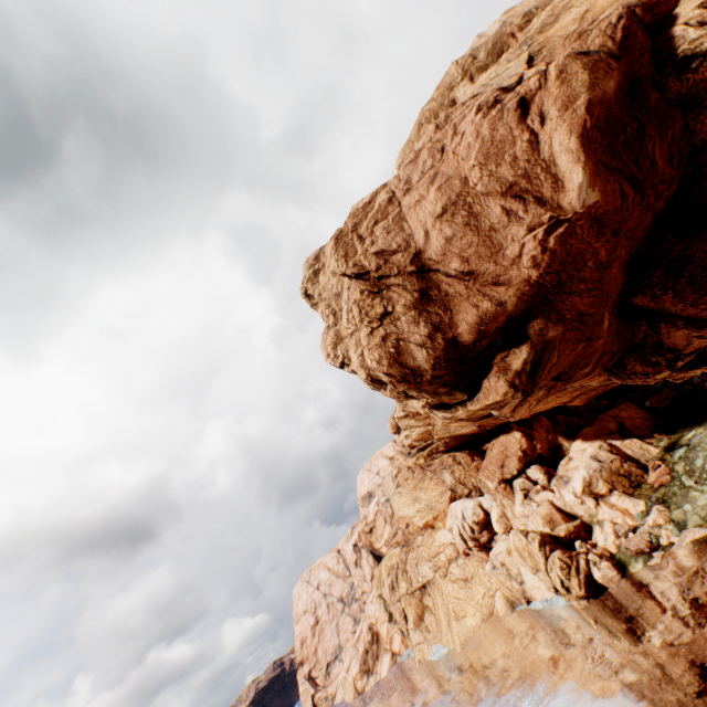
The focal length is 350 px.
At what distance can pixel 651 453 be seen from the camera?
4225cm

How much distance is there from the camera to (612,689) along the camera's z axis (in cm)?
2495

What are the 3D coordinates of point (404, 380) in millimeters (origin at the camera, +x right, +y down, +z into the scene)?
(3122, 1645, 21484)

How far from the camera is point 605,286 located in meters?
18.6

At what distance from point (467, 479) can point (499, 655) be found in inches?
982

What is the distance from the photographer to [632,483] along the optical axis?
40219 millimetres

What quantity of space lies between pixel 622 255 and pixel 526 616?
150ft

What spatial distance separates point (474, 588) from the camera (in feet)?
185

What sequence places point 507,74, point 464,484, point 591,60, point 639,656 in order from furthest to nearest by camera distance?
1. point 464,484
2. point 639,656
3. point 507,74
4. point 591,60

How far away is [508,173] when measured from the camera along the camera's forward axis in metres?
15.9

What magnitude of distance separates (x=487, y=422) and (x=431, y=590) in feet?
118

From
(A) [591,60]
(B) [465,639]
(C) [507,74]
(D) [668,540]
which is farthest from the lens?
(B) [465,639]

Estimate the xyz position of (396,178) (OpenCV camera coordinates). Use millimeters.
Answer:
(2602, -10711, 21625)

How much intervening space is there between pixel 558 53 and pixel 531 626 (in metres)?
53.1

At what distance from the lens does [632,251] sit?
19703 millimetres

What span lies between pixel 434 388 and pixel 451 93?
80.9ft

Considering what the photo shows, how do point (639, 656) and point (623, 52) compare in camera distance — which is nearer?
point (623, 52)

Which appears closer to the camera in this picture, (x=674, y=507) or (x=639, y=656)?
(x=639, y=656)

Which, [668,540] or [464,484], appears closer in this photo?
[668,540]

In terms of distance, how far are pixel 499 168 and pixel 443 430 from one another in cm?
4895

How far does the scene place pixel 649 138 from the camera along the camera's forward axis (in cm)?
1584

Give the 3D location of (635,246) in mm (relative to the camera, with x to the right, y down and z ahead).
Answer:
(15657, -5913, 19609)

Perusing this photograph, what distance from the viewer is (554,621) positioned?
37812mm
